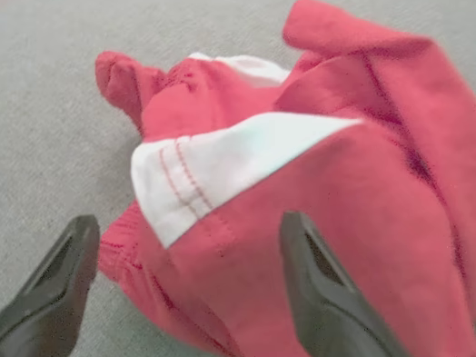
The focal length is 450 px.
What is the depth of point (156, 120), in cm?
16.8
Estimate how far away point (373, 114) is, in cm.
15.5
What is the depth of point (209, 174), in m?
0.124
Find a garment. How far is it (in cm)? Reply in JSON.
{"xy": [357, 140], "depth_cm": 11.9}
